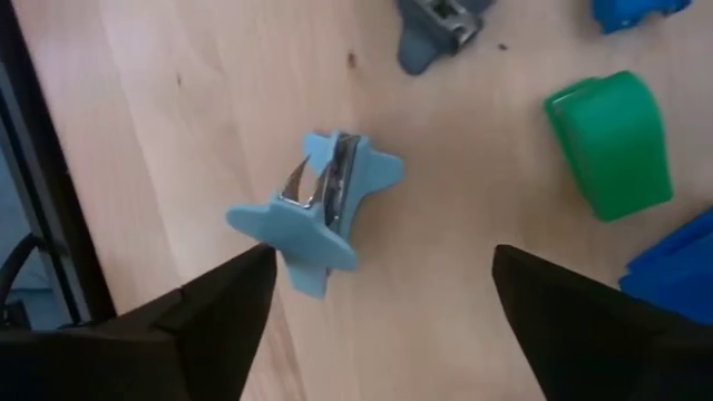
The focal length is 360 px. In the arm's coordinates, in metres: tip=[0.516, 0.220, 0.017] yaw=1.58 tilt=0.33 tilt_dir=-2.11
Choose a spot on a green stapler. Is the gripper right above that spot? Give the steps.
Green stapler: at (612, 143)
Spot straight below the gripper: (403, 241)
Gap right in the image ≈ 0.054 m
Gap up in the image ≈ 0.037 m
Image right, in the arm's axes = (cos(yaw), sin(yaw)) = (cos(1.58), sin(1.58)) = (-0.009, 1.000)
Image up, in the arm's axes = (-sin(yaw), cos(yaw)) = (-1.000, -0.009)
Move = gap right · image right + gap up · image up = 0.054 · (-0.009, 1.000) + 0.037 · (-1.000, -0.009) = (-0.037, 0.054) m
Target = tip + move = (0.516, 0.220) + (-0.037, 0.054) = (0.479, 0.274) m
Length of the move = √((-0.037)² + 0.054²) = 0.065 m
Lined up (within 0.02 m)? 0.065 ≥ 0.02, so no
